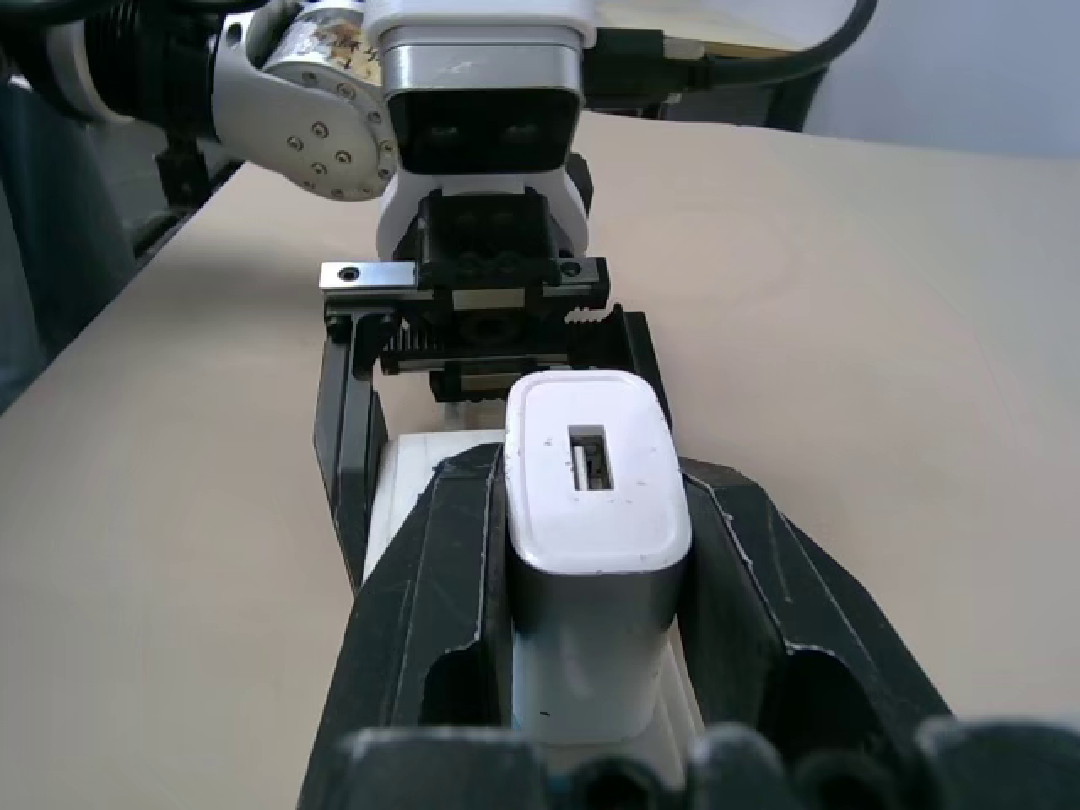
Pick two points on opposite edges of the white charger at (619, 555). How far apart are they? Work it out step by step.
True size ≈ 1.9 cm
Edge pixels: (515, 559), (685, 553)
Apparent size = √((685 - 515)² + (559 - 553)²) = 170 px
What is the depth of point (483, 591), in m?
0.062
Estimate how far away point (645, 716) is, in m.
0.095
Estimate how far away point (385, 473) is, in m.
0.138
